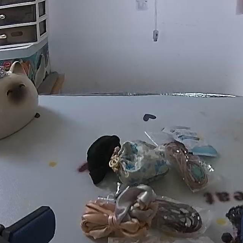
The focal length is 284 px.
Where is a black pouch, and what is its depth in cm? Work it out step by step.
Pixel: (104, 157)
Opposite edges: (92, 180), (108, 136)
Span in pixels = sqrt((108 - 92)^2 + (180 - 136)^2) = 47 px
Actual span ≈ 7.4 cm
Distance from the camera = focal length * actual span / span in pixels = 284 * 7.4 / 47 = 44.7 cm
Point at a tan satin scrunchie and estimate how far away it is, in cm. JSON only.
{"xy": [107, 221], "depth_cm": 32.2}
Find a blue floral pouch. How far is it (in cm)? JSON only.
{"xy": [143, 162], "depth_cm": 39.6}
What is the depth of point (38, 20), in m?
1.08
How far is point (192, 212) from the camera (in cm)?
35.1
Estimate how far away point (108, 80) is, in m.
1.46
